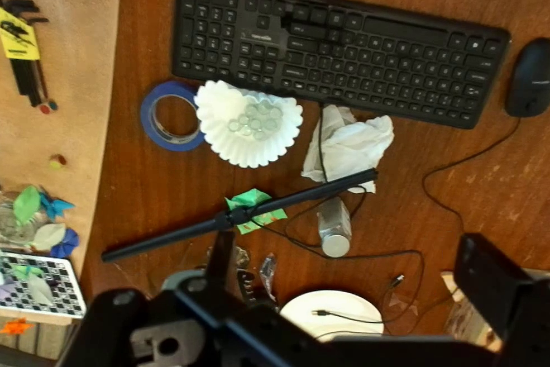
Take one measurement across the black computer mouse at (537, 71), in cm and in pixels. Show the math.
Physical size: about 10.4 cm
Edges: (527, 116), (545, 38)
Apparent size = sqrt((545 - 527)^2 + (116 - 38)^2) = 80 px
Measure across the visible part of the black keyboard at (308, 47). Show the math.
Physical size: about 44.4 cm
Edges: (175, 23), (493, 80)
Apparent size = sqrt((493 - 175)^2 + (80 - 23)^2) = 323 px
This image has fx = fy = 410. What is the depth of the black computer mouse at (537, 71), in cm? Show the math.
Distance from the camera = focal length * physical size / apparent size = 410 * 10.4 / 80 = 53.3 cm
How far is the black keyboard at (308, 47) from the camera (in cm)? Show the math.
Distance from the camera = focal length * physical size / apparent size = 410 * 44.4 / 323 = 56.4 cm
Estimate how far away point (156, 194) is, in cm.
73.4
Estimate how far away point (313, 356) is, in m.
0.08
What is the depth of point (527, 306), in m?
0.10
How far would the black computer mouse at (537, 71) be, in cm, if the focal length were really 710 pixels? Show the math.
Distance from the camera = focal length * physical size / apparent size = 710 * 10.4 / 80 = 92.3 cm
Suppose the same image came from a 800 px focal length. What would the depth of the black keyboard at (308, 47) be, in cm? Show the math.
Distance from the camera = focal length * physical size / apparent size = 800 * 44.4 / 323 = 110.0 cm
